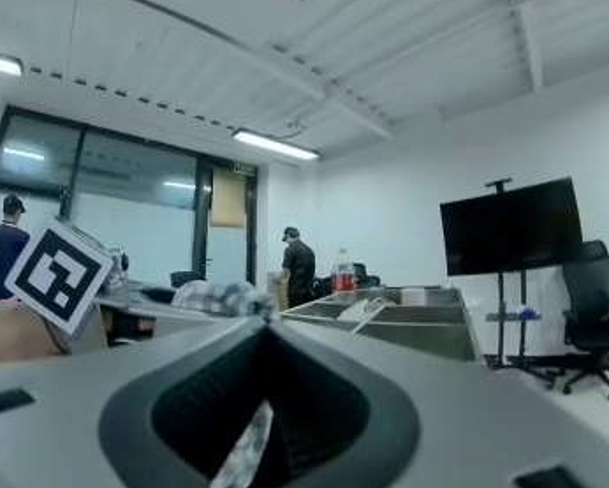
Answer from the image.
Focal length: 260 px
From the camera, how far is pixel (x=182, y=78)?
2.09 metres
Between pixel (x=400, y=90) and pixel (x=337, y=13), which is at greater depth?
pixel (x=400, y=90)
Is distance camera to pixel (x=155, y=236) smaller than 7 metres? Yes or no?
yes
Check whether the distance from the camera to pixel (x=321, y=53) is below 1 metre. Yes or no?
no
Depth estimate for pixel (x=444, y=138), please.
2.89 metres
Give the 3D distance separating pixel (x=321, y=53) and pixel (x=400, y=90).
1.11 metres
I want to know how far pixel (x=32, y=152) is from the camera.
1.93 metres
Distance between pixel (x=32, y=152) and pixel (x=337, y=13) please
3.43 metres
